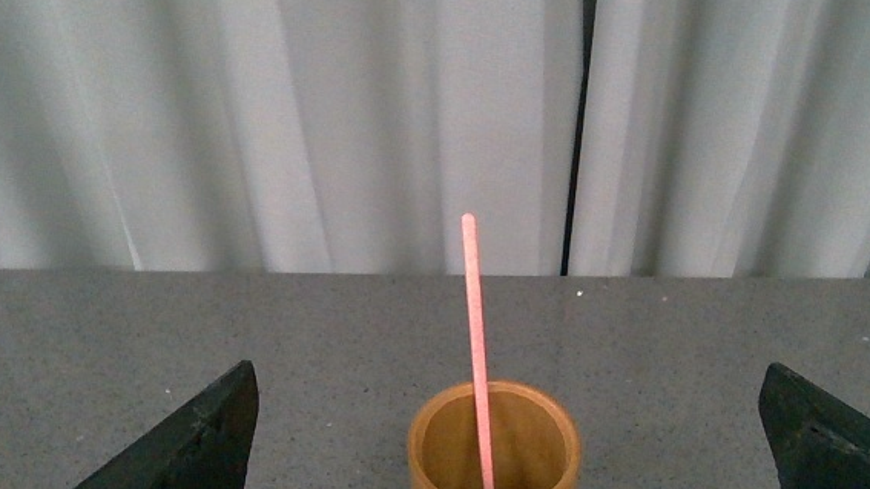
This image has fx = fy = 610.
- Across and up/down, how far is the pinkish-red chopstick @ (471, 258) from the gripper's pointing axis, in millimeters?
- You'd move 4 mm to the right and 92 mm down.
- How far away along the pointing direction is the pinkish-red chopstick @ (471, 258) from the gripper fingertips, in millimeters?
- Something like 188 mm.
